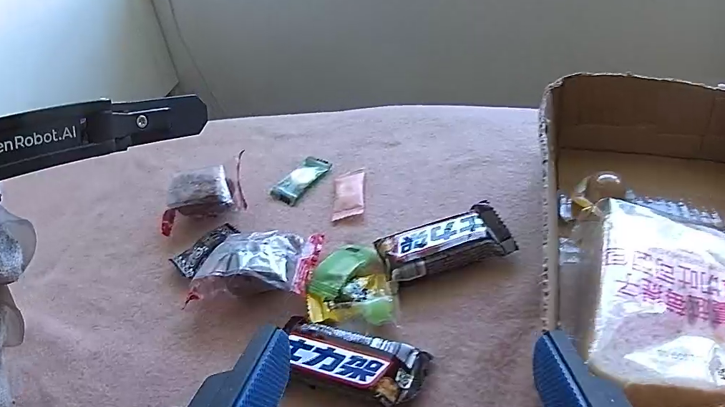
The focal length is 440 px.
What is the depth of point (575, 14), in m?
0.650
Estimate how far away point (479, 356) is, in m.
0.210
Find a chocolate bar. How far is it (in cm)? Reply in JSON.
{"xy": [442, 245], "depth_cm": 24.0}
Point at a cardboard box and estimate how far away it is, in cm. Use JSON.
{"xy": [709, 149], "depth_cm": 27.8}
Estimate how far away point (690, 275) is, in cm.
17.5
